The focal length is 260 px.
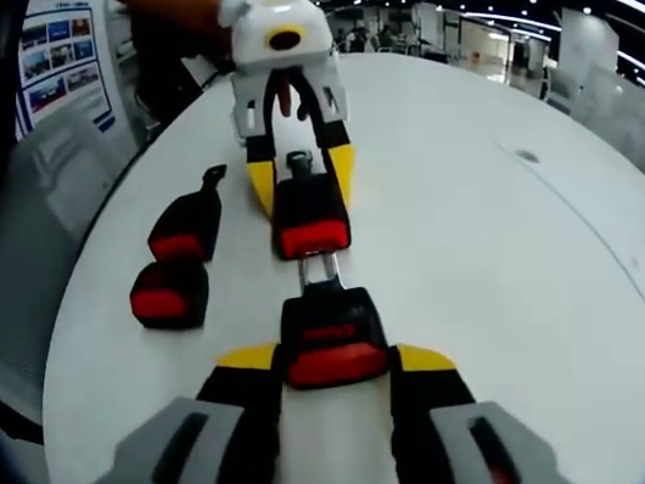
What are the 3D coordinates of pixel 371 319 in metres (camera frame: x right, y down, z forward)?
(0.023, 0.037, 0.118)

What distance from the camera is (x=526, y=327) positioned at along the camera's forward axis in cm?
11.8

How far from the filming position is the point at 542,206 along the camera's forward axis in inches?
7.56

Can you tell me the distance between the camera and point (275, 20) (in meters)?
0.12

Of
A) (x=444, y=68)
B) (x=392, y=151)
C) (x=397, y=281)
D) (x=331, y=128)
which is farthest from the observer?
(x=444, y=68)

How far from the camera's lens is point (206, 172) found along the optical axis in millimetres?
274

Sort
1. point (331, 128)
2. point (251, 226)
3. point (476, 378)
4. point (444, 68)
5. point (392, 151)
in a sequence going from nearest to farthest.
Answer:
point (476, 378), point (331, 128), point (251, 226), point (392, 151), point (444, 68)

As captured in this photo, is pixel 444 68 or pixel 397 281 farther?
pixel 444 68

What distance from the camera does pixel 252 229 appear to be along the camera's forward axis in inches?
8.02

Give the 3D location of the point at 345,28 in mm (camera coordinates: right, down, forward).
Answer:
(525, -5252, 4695)

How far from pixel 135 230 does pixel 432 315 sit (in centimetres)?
28.3

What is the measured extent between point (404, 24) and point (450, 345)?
6.70 meters

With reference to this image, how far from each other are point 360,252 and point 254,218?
0.10m

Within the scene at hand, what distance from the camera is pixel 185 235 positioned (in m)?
0.16

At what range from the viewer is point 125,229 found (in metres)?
0.23

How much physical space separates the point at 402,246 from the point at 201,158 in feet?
0.96

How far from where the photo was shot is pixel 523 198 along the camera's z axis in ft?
0.66

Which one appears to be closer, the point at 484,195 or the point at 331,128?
the point at 331,128

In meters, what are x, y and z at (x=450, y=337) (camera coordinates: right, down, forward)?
(0.072, 0.055, 0.125)

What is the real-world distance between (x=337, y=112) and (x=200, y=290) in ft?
0.53

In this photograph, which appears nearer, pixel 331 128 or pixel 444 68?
pixel 331 128

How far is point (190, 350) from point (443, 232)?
0.19m

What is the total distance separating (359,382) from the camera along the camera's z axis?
11.6 centimetres
